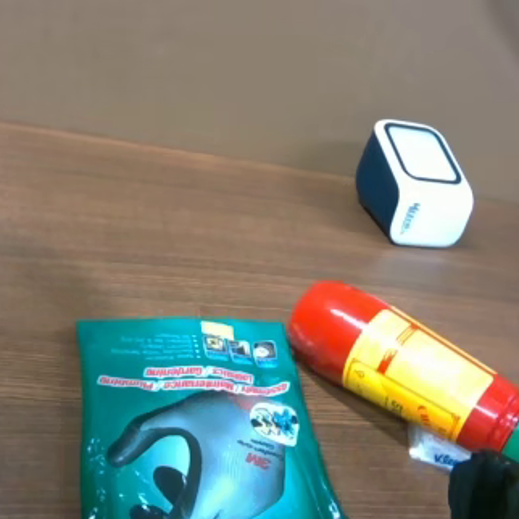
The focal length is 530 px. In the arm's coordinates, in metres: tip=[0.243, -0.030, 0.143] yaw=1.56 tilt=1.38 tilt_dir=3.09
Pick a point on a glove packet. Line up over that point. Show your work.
Glove packet: pixel (211, 506)
Where the gripper would land: below the image
Offset right in the image: about 0.027 m
Offset up in the image: about 0.078 m
Image right, in the arm's axes = (cos(yaw), sin(yaw)) = (cos(1.56), sin(1.56)) = (0.011, 1.000)
Image up, in the arm's axes = (-sin(yaw), cos(yaw)) = (-1.000, 0.011)
Move = offset right * image right + offset up * image up = 0.027 * (0.011, 1.000) + 0.078 * (-1.000, 0.011) = (-0.078, 0.028) m
New position = tip + move = (0.243, -0.030) + (-0.078, 0.028) = (0.165, -0.002) m
Distance to move = sqrt((-0.078)^2 + 0.028^2) = 0.083 m
Already lined up (within 0.02 m)? 0.083 >= 0.02, so no
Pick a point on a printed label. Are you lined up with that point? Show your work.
Printed label: pixel (410, 371)
Where the gripper would land: below the image
Offset right in the image: about 0.133 m
Offset up in the image: about 0.154 m
Image right, in the arm's axes = (cos(yaw), sin(yaw)) = (cos(1.56), sin(1.56)) = (0.011, 1.000)
Image up, in the arm's axes = (-sin(yaw), cos(yaw)) = (-1.000, 0.011)
Move = offset right * image right + offset up * image up = 0.133 * (0.011, 1.000) + 0.154 * (-1.000, 0.011) = (-0.153, 0.135) m
New position = tip + move = (0.243, -0.030) + (-0.153, 0.135) = (0.090, 0.105) m
Distance to move = sqrt((-0.153)^2 + 0.135^2) = 0.204 m
Lined up (within 0.02 m)? 0.204 >= 0.02, so no
